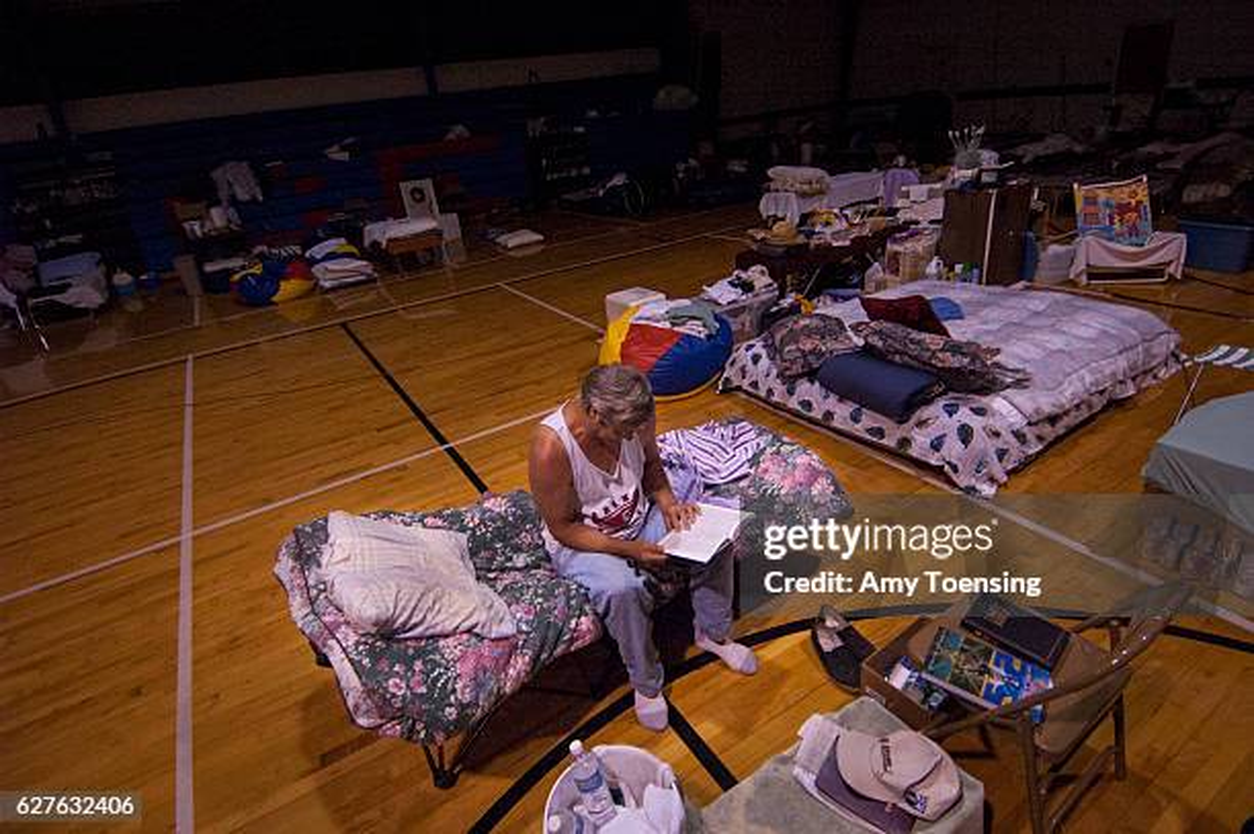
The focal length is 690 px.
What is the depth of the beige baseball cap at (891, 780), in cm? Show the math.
Edges: (836, 742), (962, 793)
Actual span parallel to the image plane: about 34.3 cm
Span in pixels = sqrt((962 - 836)^2 + (793 - 742)^2) = 136 px
Depth = focal length * actual span / span in pixels = 690 * 34.3 / 136 = 174.0 cm
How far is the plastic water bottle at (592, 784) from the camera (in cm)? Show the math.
Edges: (577, 740), (602, 826)
Actual span parallel to the image plane: about 23.5 cm
Span in pixels = sqrt((602 - 577)^2 + (826 - 740)^2) = 90 px
Depth = focal length * actual span / span in pixels = 690 * 23.5 / 90 = 180.2 cm
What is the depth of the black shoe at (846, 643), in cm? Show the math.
Edges: (825, 606), (855, 691)
Actual span parallel to the image plane: about 34.4 cm
Span in pixels = sqrt((855 - 825)^2 + (691 - 606)^2) = 90 px
Depth = focal length * actual span / span in pixels = 690 * 34.4 / 90 = 263.7 cm
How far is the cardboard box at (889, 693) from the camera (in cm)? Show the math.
Edges: (921, 617), (921, 730)
Actual span parallel to the image plane: about 37.0 cm
Span in pixels = 730 - 617 = 113 px
Depth = focal length * actual span / span in pixels = 690 * 37.0 / 113 = 225.9 cm
